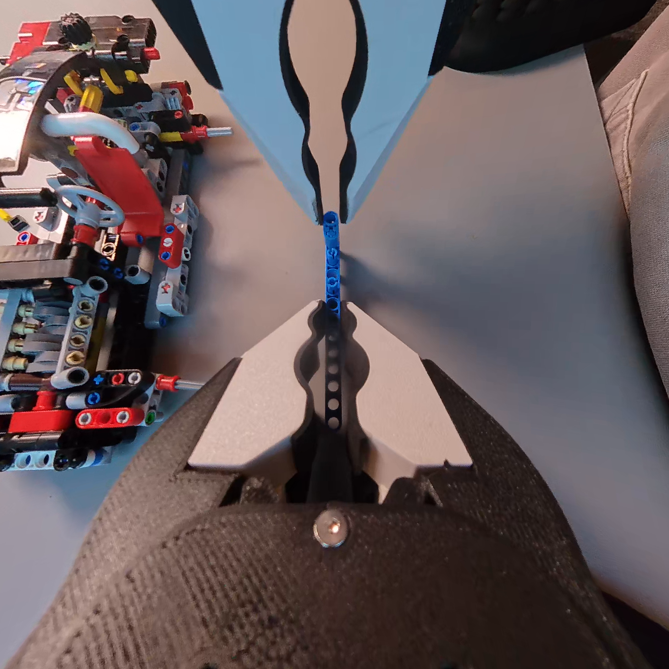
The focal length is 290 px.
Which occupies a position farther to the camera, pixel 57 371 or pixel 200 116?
pixel 200 116

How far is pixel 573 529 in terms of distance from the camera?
0.410 feet

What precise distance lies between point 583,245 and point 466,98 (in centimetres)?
12.8

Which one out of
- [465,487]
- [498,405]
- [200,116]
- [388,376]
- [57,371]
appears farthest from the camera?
[200,116]

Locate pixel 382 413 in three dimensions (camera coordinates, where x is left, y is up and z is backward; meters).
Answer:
(-0.013, -0.021, -0.077)

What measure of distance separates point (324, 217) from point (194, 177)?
109mm

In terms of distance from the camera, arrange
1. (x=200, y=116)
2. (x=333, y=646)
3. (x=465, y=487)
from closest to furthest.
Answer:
(x=333, y=646), (x=465, y=487), (x=200, y=116)

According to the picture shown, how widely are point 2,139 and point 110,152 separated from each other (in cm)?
3.3

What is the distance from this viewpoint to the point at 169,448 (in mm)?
67

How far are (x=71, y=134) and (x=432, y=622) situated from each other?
196 millimetres

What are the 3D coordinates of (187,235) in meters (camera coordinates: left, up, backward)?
(0.085, 0.057, -0.164)

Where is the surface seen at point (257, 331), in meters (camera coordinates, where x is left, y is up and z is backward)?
(0.042, 0.001, -0.156)

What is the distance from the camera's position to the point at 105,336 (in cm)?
13.2

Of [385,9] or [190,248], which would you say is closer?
[385,9]

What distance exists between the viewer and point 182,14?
2.68 inches

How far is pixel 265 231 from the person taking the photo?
173mm

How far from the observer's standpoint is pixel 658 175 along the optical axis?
0.458ft

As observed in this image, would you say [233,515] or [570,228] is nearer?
[233,515]

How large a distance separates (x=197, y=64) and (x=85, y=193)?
75mm

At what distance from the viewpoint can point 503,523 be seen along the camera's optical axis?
0.180 ft

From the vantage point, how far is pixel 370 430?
0.072m

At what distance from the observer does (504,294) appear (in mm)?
156

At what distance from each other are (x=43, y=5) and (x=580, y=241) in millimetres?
462
